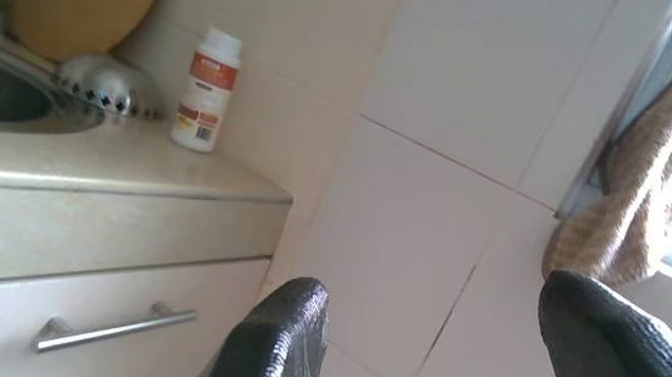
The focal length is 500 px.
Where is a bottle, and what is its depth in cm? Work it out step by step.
Pixel: (215, 60)
Opposite edges: (190, 147), (225, 33)
Size in pixels = sqrt((225 - 190)^2 + (147 - 33)^2) = 119 px
Real size: about 13.4 cm
Distance from the camera = focal length * real size / size in pixels = 500 * 13.4 / 119 = 56.3 cm
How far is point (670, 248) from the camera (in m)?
0.479
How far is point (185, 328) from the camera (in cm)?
54.1
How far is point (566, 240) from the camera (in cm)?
43.5
